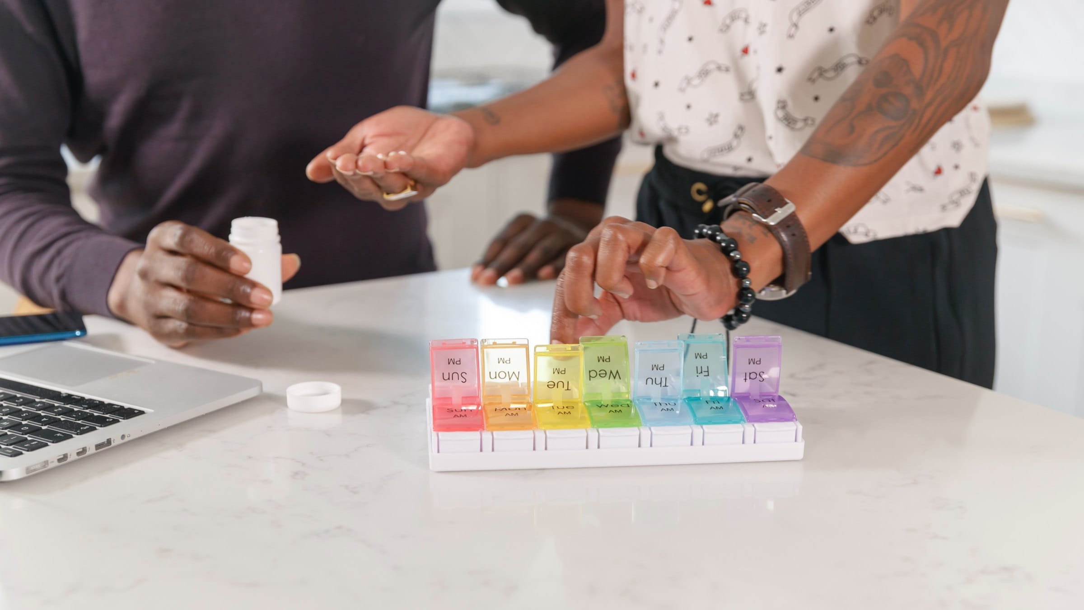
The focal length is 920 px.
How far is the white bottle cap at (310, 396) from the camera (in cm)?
81.1
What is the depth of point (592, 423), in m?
0.73
